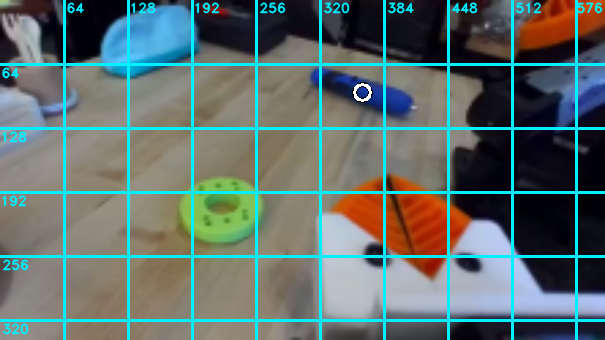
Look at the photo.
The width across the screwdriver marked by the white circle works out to 4.4 cm.
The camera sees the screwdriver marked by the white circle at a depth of 63.4 cm.
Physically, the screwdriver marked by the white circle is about 20.9 cm in length.
